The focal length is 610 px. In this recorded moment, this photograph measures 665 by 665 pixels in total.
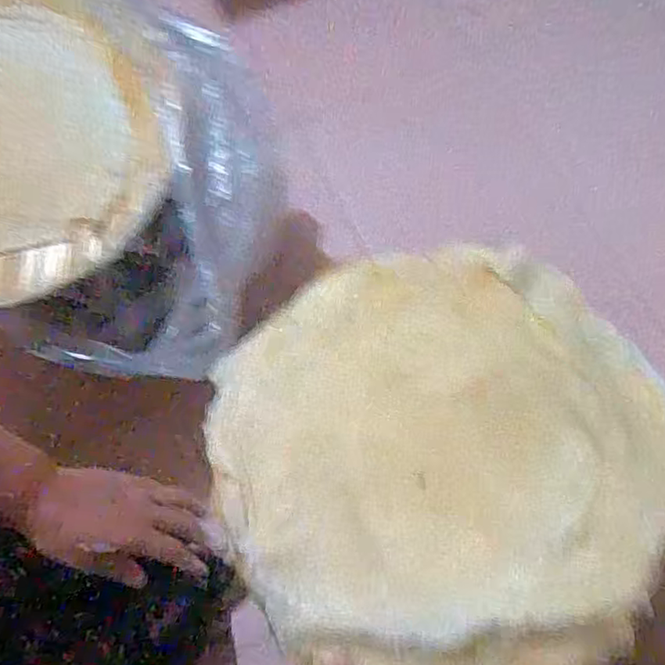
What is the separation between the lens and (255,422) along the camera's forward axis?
685 mm

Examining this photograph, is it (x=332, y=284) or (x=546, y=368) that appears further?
(x=332, y=284)

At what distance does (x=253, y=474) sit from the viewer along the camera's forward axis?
0.657m

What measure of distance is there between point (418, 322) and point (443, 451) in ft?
0.505

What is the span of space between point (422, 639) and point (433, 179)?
71.9 centimetres

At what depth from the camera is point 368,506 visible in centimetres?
64.5

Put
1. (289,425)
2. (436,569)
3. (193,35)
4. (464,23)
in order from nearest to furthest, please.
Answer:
(436,569), (289,425), (464,23), (193,35)

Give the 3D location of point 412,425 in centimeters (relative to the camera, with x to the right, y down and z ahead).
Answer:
(9.2, 10.4, 67.4)

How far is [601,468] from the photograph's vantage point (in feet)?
2.088

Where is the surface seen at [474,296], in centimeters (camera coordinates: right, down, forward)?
(16.8, -4.1, 70.0)

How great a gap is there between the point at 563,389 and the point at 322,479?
283 millimetres

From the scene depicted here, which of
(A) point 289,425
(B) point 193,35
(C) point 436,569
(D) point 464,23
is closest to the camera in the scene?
(C) point 436,569

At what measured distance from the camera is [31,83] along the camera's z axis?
32.20 inches

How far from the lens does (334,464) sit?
0.664 metres

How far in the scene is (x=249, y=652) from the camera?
0.589 m

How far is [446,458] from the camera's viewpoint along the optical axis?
656 mm

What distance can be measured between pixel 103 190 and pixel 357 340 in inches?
15.29

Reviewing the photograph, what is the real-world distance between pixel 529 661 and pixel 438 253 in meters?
0.448

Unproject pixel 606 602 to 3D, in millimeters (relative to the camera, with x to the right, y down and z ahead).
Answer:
(272, 267, 579)

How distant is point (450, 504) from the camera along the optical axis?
0.639m

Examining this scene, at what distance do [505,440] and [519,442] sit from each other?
0.60 inches

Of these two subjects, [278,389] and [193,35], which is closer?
[278,389]

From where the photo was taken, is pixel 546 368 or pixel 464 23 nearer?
pixel 546 368
